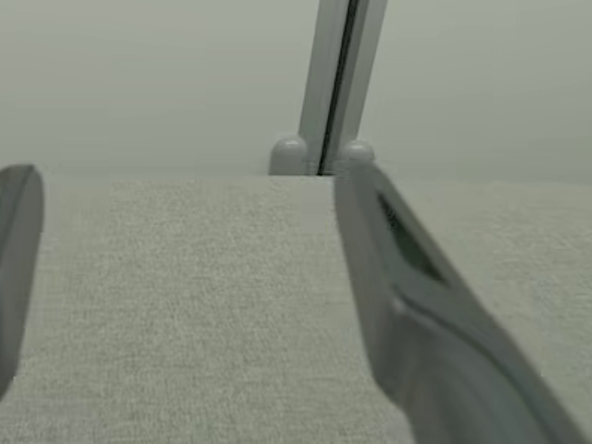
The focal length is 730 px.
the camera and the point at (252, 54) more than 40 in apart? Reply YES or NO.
NO.

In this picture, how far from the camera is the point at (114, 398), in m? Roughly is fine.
0.26 m, roughly.

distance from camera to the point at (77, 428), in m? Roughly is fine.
0.24 m, roughly.

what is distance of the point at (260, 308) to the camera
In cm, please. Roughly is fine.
Approximately 31 cm.

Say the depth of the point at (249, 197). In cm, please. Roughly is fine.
It's about 40 cm away.

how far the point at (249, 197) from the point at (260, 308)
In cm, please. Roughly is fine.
~10 cm

